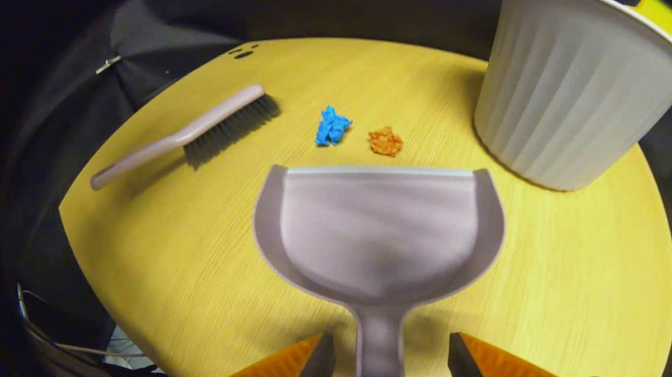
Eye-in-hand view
**Give the depth of the yellow wooden table seen at (587, 279) relative to the camera. (in cm) Format: JSON**
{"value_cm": 15.2}

**Give the depth of the blue paper scrap seen at (332, 125) relative to the camera. (in cm) Format: JSON**
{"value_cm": 29.4}

**Give the depth of the orange scrap seen at (386, 141) relative to the camera. (in cm) Format: JSON**
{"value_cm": 27.9}

